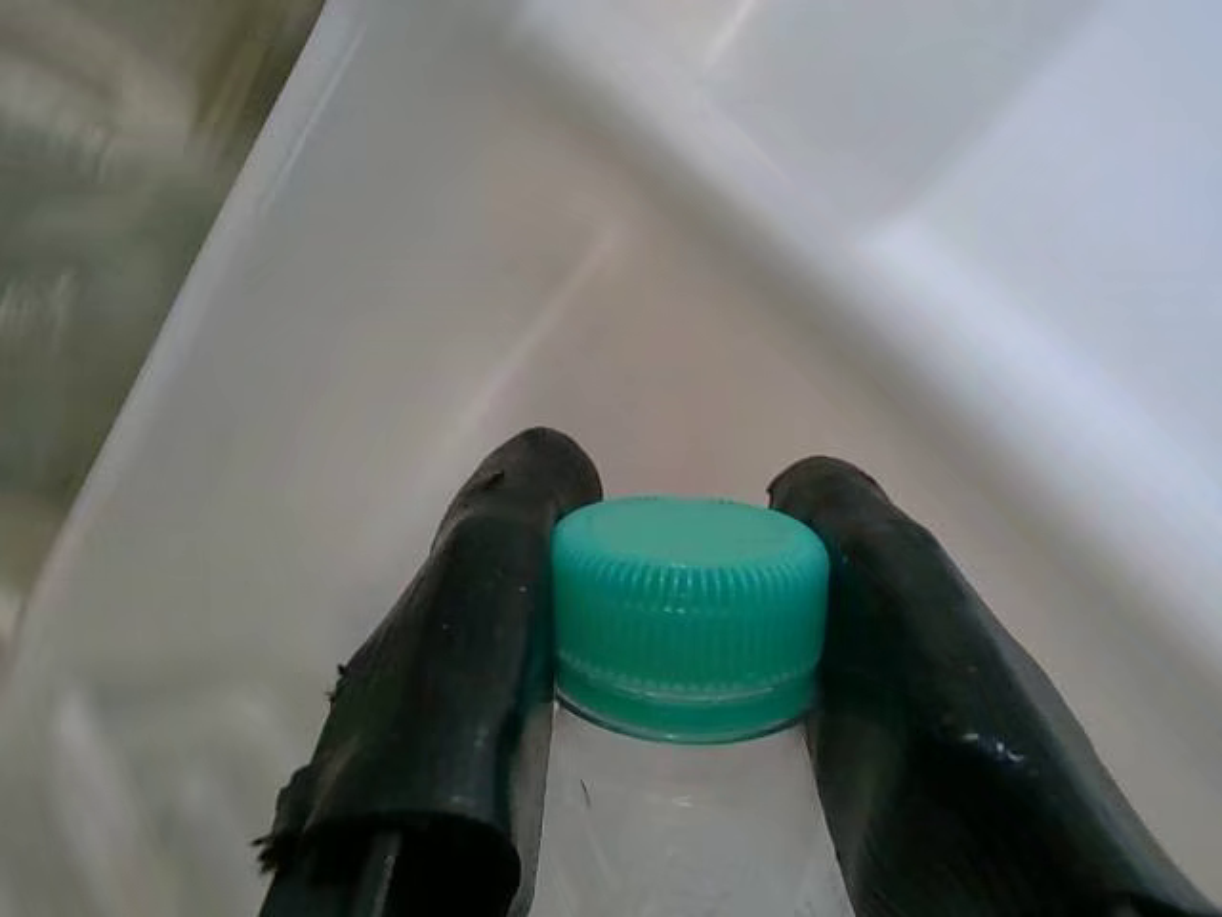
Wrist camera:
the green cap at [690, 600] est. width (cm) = 2.5
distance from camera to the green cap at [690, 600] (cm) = 6.8
